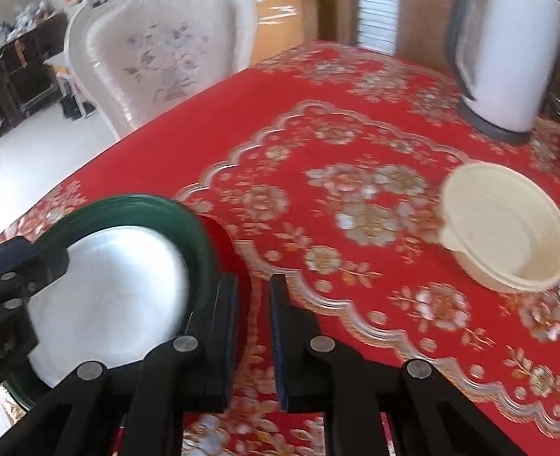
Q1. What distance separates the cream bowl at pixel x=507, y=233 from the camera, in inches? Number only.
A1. 10.5

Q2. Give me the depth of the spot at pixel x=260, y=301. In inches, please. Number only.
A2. 9.7

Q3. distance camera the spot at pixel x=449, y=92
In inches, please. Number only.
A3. 18.5

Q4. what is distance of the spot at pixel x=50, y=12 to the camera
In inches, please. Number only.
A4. 81.1

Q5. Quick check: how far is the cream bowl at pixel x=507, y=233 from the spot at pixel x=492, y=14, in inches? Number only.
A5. 11.1

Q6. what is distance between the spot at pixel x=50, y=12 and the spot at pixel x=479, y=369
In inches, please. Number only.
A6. 153.1

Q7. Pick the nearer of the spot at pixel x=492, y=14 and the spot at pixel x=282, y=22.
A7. spot at pixel x=492, y=14

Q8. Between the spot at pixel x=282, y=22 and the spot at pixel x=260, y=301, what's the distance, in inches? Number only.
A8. 42.8

